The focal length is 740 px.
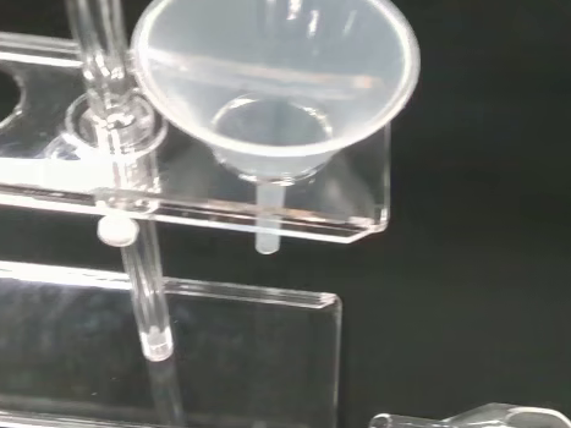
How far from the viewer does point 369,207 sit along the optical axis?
0.253 m

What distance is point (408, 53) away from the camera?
0.237 metres

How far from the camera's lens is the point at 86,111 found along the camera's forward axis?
0.276m

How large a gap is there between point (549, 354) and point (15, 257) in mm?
315

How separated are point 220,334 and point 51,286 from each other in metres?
0.103

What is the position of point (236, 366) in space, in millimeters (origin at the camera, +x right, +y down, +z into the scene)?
(-27, 84, 407)

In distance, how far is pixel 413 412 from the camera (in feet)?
1.301

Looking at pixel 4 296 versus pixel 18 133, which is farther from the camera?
pixel 4 296

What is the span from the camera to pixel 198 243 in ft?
1.505

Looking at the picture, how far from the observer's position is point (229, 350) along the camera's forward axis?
413 mm

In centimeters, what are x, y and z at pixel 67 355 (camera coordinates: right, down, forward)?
(-11.8, 7.7, 40.6)

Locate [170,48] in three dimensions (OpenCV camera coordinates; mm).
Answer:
(-38, -55, 252)

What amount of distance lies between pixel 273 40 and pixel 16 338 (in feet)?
0.785

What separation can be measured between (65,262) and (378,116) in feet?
0.902

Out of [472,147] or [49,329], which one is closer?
[49,329]

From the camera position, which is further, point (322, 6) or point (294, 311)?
point (294, 311)

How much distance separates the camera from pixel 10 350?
1.333ft

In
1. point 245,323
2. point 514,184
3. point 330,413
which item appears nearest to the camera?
point 330,413

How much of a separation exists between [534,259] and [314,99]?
0.254m

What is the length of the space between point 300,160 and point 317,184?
29 millimetres

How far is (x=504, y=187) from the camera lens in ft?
1.644

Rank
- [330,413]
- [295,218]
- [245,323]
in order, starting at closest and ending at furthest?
[295,218]
[330,413]
[245,323]

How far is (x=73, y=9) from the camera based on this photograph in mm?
239
